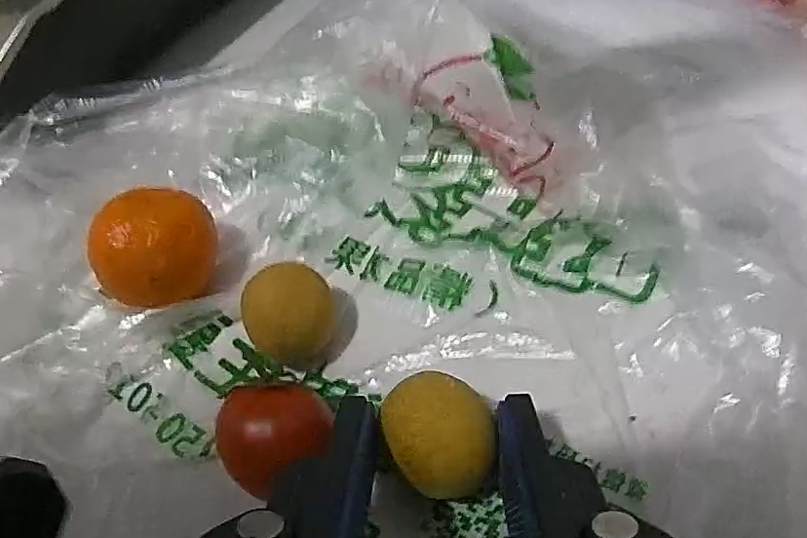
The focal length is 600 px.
Query: Not the length, the width: how wide is the larger yellow fruit at column 440, row 428, in centimetres? Digits only.
Result: 2.1
Query: Who's closer to the camera, the orange fruit at column 152, row 239 or the printed plastic bag at column 775, row 279?
Result: printed plastic bag
Query: How much distance separates the camera from the larger yellow fruit at column 440, row 428, in centimetres? Digits only.
Result: 11.2
